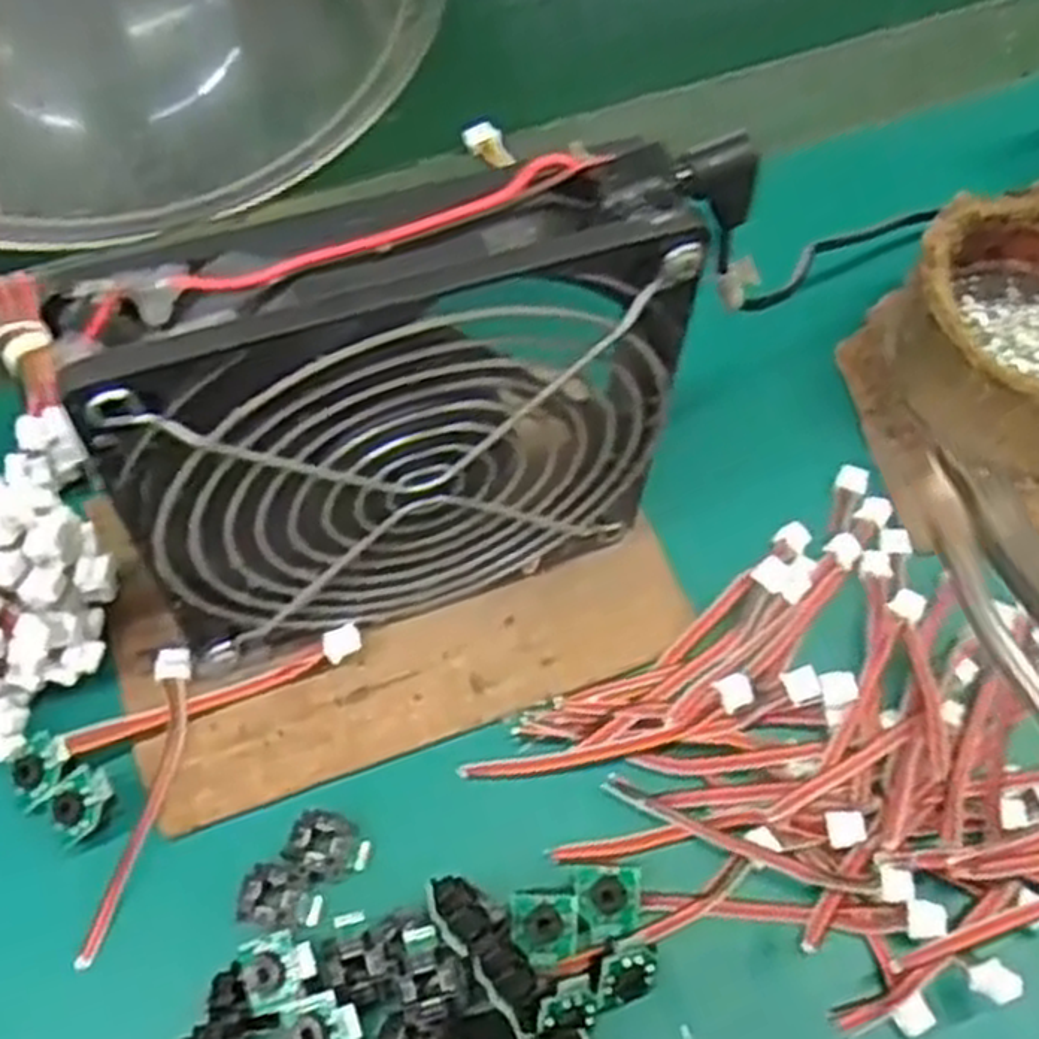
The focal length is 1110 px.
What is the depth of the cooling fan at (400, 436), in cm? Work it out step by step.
Edge pixels: (45, 323), (759, 159)
Physical span: about 16.1 cm
Apparent span = sqrt((759 - 45)^2 + (323 - 159)^2) = 733 px
Distance from the camera = focal length * physical span / apparent span = 1110 * 16.1 / 733 = 24.4 cm
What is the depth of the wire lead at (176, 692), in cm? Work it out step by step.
Edge pixels: (179, 647), (93, 963)
Physical span: about 7.8 cm
Apparent span = sqrt((179 - 93)^2 + (963 - 647)^2) = 327 px
Distance from the camera = focal length * physical span / apparent span = 1110 * 7.8 / 327 = 26.5 cm
